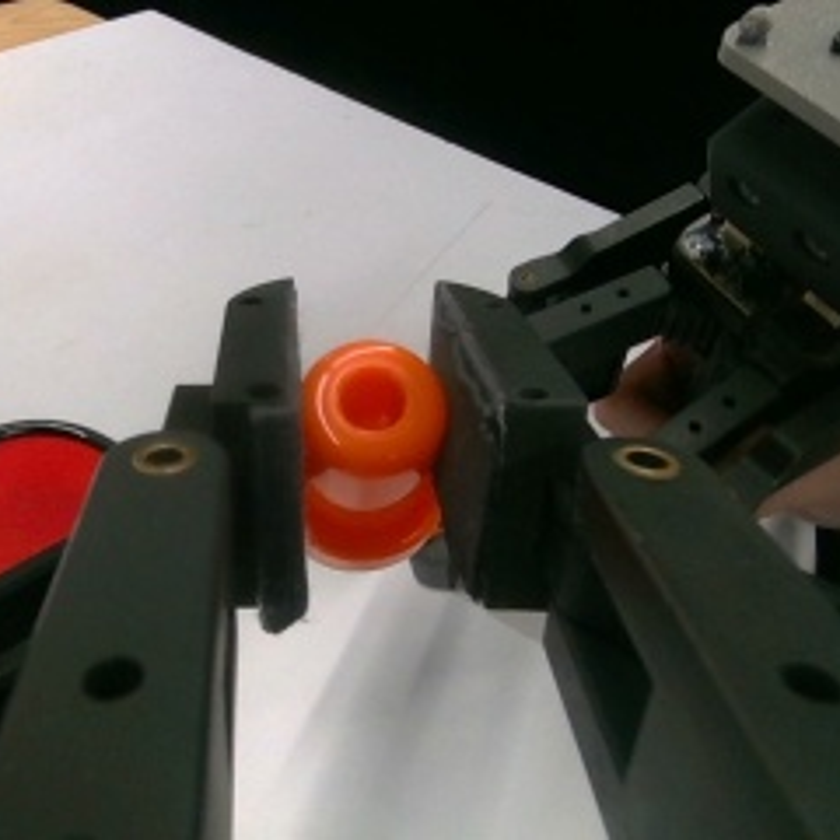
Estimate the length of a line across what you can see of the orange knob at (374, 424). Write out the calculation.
Real size ~ 3.1 cm
Edges: (372, 344), (379, 564)
Size in the image = sqrt((379 - 372)**2 + (564 - 344)**2) = 220 px
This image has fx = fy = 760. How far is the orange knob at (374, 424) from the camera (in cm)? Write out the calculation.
Distance from the camera = focal length * real size / size in the image = 760 * 3.1 / 220 = 10.7 cm
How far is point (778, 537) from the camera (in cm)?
30.3
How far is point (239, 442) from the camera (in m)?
0.082
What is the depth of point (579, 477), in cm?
7.8
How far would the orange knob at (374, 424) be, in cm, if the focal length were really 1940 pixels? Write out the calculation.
Distance from the camera = focal length * real size / size in the image = 1940 * 3.1 / 220 = 27.3 cm
